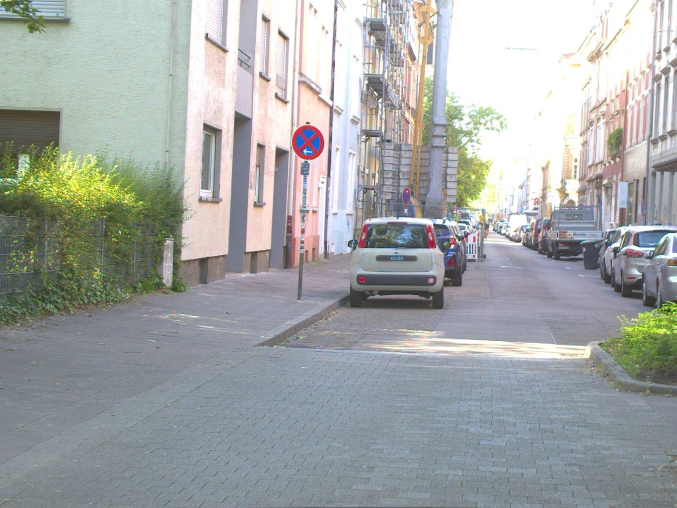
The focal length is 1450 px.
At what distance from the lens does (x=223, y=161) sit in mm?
26753

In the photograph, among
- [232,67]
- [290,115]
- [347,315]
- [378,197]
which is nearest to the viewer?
[347,315]

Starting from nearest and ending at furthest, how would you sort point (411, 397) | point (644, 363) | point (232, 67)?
point (411, 397)
point (644, 363)
point (232, 67)

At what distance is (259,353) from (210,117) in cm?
1058

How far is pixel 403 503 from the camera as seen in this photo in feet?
23.2

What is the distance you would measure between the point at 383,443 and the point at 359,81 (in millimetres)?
41173

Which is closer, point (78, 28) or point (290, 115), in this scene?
point (78, 28)

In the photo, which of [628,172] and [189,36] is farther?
[628,172]

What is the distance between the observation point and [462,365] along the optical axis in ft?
46.0

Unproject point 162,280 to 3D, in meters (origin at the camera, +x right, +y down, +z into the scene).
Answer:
(-2.64, 0.39, 21.76)

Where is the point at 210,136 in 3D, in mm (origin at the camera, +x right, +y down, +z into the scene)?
(-2157, -1972, 24437)

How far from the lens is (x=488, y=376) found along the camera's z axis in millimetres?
13061

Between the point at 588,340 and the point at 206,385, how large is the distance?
8.20 meters

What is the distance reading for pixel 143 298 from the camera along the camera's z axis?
795 inches

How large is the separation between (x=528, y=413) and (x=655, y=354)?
3.14 metres

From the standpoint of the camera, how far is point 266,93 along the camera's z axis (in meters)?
30.4

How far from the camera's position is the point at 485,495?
24.1 ft

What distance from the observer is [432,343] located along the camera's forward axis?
17537 mm

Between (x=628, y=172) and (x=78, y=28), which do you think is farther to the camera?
(x=628, y=172)

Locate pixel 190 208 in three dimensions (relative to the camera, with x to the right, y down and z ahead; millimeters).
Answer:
(-2362, -713, 23199)

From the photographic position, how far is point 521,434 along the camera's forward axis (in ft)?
31.0

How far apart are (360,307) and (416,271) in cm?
113

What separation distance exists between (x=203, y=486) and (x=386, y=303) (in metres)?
17.9
